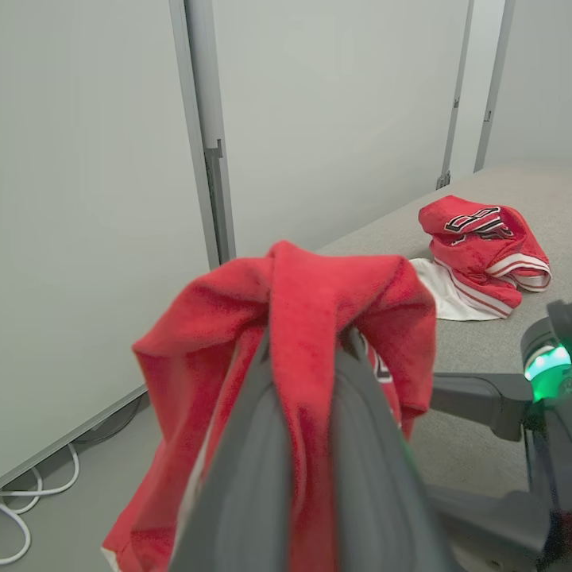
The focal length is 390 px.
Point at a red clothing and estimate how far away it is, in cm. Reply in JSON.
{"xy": [484, 245], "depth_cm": 45.4}
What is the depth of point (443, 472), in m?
0.403
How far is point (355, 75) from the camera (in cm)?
93.5
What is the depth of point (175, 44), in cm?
59.4
